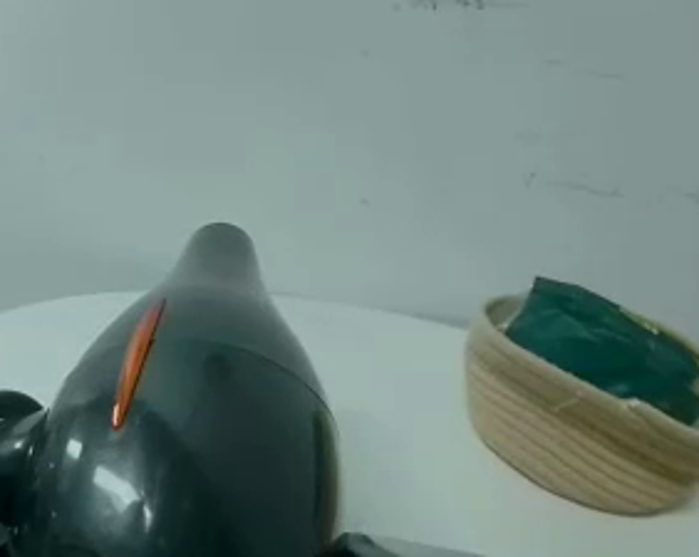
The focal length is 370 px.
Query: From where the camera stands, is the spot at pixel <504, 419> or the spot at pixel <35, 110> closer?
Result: spot at pixel <504, 419>
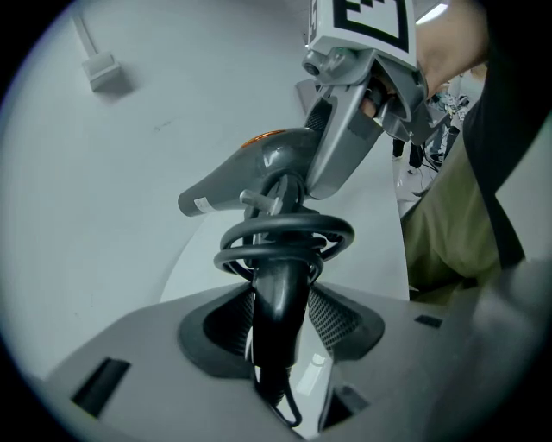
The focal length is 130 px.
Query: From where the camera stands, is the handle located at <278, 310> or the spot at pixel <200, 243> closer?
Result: handle located at <278, 310>
